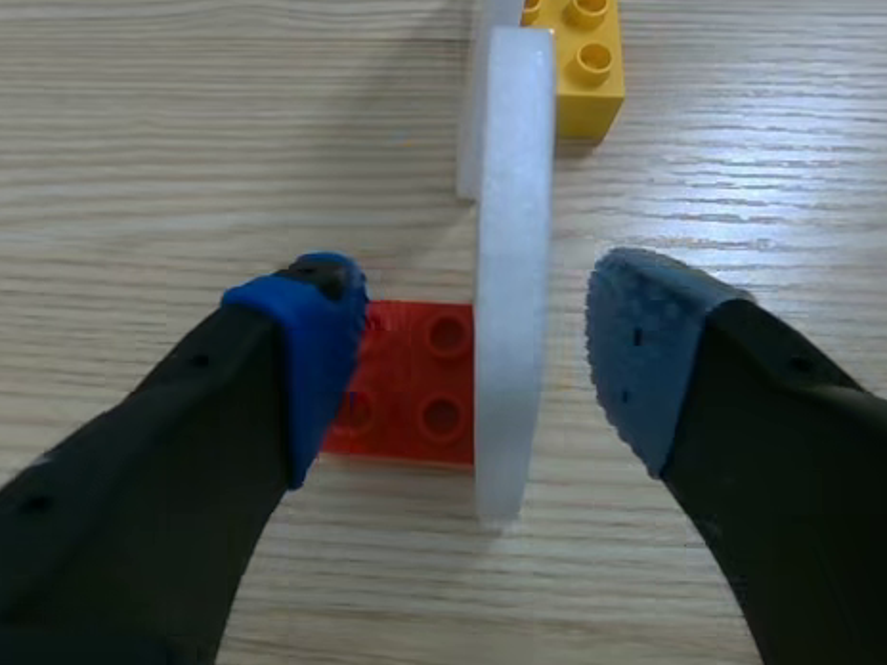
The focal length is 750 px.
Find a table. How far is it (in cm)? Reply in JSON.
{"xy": [88, 10], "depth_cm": 21.9}
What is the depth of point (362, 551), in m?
0.166
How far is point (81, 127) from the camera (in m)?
0.205
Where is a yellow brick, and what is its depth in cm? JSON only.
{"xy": [574, 62], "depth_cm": 17.5}
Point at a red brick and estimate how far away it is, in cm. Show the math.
Location: (411, 392)
Opposite edges: (397, 460), (414, 302)
Size in the image = sqrt((414 - 397)^2 + (460 - 302)^2) = 159 px
Physical size ≈ 3.3 cm
Distance = focal length * physical size / size in the image = 750 * 3.3 / 159 = 15.6 cm
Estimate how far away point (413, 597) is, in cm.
16.2
